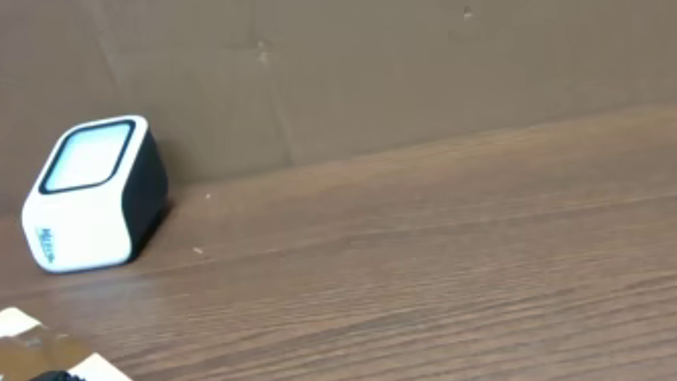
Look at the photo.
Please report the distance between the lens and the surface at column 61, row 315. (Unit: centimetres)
52.0
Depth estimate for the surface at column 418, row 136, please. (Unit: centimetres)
63.4
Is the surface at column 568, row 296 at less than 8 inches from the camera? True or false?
False.
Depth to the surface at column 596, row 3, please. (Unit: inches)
21.6
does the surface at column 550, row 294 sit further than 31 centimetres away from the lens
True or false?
True.
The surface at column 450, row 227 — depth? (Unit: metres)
0.484
